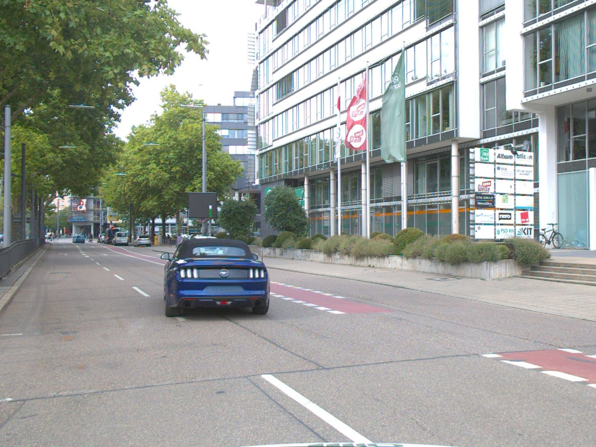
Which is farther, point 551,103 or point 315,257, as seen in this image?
point 315,257

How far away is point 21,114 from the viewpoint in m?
34.7

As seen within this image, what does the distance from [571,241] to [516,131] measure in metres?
6.58

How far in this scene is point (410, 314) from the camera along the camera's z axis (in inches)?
465

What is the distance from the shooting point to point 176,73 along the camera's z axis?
12.9m

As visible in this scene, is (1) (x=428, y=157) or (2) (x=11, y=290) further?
(1) (x=428, y=157)

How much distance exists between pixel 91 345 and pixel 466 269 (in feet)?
46.7

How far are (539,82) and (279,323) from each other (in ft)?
73.2

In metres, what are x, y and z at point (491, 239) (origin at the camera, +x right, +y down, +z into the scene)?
(6.67, 0.54, 20.48)

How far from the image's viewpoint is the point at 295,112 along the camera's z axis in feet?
183

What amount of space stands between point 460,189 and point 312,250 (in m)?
9.42

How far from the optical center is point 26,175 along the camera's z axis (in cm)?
4770

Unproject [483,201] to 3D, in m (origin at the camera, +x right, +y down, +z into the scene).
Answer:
(6.26, -0.71, 20.01)

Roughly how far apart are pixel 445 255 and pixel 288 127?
39.1m

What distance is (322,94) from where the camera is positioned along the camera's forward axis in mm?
50459

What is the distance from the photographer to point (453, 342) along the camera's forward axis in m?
8.47

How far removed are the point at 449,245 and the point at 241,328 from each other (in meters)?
13.0

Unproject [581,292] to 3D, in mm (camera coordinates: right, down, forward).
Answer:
(7305, 1683, 15200)

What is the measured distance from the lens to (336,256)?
29.8 metres

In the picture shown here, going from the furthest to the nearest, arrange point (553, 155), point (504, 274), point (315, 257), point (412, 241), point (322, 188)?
point (322, 188) → point (315, 257) → point (553, 155) → point (412, 241) → point (504, 274)

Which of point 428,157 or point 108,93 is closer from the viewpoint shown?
point 108,93

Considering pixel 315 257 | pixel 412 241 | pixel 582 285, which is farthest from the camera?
pixel 315 257

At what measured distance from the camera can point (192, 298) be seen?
10000 mm
